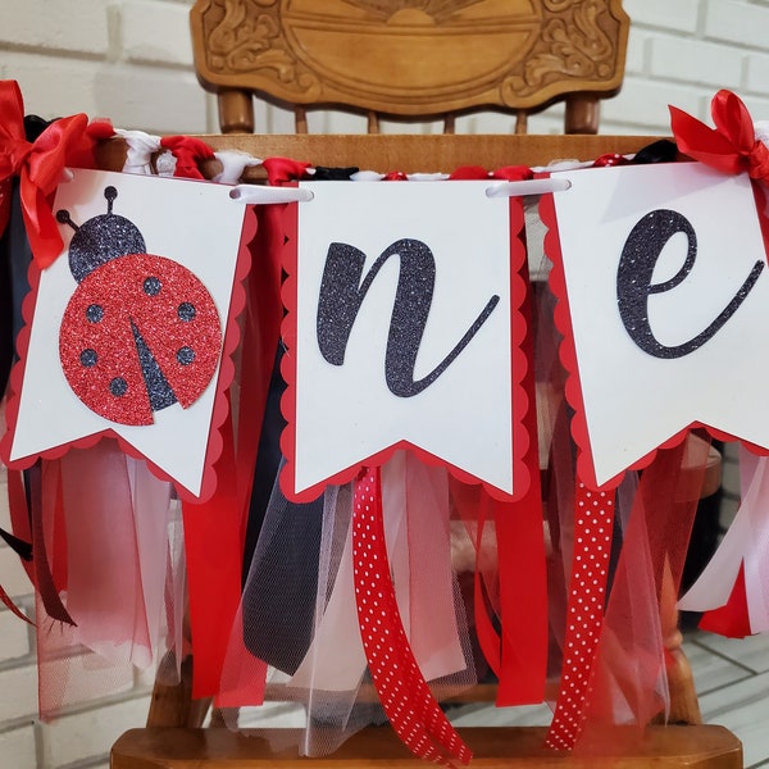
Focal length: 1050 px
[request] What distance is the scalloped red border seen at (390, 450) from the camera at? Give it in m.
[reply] Around 0.53 m
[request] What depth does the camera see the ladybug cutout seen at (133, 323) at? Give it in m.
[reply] Around 0.54 m
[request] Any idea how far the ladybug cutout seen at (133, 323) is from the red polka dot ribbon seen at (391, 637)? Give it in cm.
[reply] Around 21 cm
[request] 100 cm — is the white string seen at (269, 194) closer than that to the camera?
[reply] Yep
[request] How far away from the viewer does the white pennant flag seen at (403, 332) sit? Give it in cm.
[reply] Around 54 cm
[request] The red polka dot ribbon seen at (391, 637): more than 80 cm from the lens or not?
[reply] Nope
